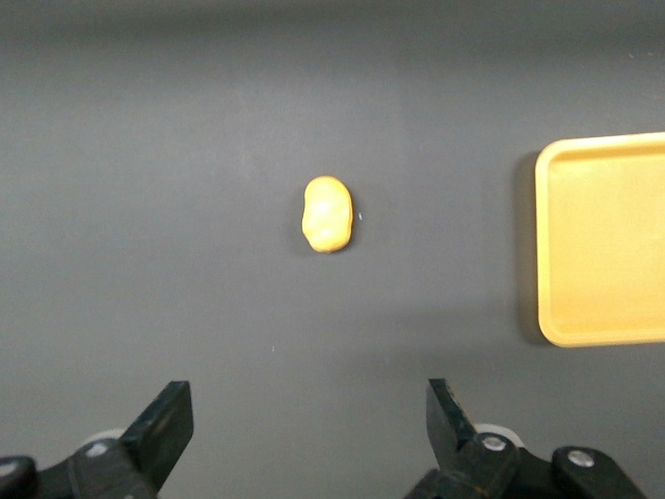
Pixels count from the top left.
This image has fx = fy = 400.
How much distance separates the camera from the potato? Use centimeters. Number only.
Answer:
49.7
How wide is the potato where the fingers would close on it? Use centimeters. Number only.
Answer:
6.4
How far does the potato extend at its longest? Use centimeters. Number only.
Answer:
9.7
